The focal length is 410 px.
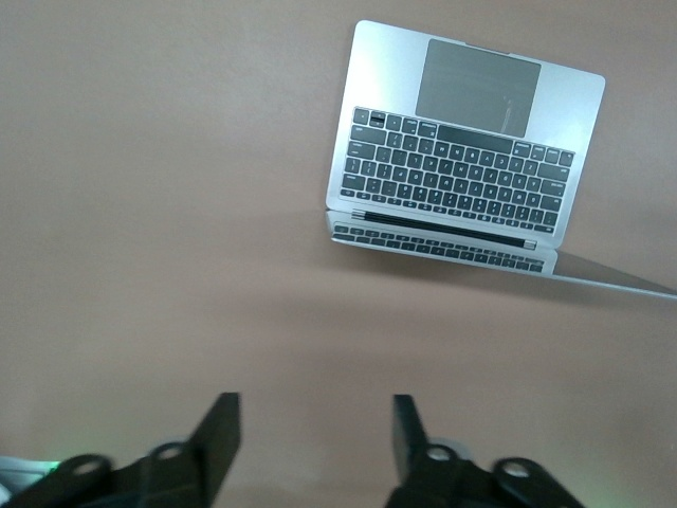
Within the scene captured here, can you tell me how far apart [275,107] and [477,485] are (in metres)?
0.437

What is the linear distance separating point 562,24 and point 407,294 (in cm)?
36.1

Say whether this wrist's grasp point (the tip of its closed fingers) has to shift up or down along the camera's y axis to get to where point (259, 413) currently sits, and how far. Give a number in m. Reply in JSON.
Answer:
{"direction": "down", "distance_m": 0.138}

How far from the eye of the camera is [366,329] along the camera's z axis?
0.520 m

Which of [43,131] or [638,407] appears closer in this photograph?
[43,131]

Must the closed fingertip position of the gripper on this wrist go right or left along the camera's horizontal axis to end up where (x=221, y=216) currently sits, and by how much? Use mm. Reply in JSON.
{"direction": "left", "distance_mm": 130}

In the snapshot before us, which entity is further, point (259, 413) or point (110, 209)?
point (259, 413)

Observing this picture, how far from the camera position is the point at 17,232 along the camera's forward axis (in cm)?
46.6

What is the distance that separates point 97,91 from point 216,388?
1.221ft

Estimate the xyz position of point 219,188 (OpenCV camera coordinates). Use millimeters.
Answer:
(-142, -81, 474)

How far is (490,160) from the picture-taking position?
1.590ft

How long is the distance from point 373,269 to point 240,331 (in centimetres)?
18.2

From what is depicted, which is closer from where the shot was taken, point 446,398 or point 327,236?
point 327,236

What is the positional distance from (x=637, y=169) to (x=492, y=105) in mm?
208

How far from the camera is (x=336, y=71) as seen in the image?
0.459 m

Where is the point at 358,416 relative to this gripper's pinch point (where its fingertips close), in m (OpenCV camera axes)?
(0.032, 0.147, 0.378)

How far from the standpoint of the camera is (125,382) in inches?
20.05

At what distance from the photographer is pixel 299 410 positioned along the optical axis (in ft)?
1.752

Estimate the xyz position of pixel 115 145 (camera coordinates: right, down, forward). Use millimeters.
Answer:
(-253, -127, 456)

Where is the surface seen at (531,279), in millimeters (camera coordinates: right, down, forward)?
(243, 27, 524)

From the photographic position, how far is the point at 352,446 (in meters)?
0.549

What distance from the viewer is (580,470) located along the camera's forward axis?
0.585m

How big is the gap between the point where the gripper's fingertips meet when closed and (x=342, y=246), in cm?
34.2

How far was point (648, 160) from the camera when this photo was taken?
50.5 centimetres

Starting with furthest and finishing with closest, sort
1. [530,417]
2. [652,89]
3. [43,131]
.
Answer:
[530,417] > [652,89] > [43,131]

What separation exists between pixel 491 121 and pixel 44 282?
55.7cm

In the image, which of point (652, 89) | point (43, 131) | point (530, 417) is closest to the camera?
point (43, 131)
